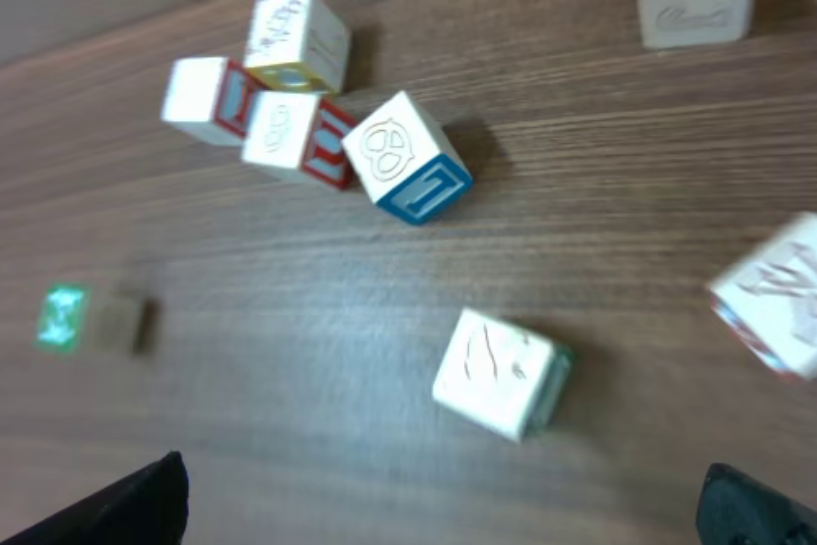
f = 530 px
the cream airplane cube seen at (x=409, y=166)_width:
32 mm
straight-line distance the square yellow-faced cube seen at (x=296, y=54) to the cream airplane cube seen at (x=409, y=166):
76 mm
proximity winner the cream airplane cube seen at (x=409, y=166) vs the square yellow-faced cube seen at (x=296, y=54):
the cream airplane cube
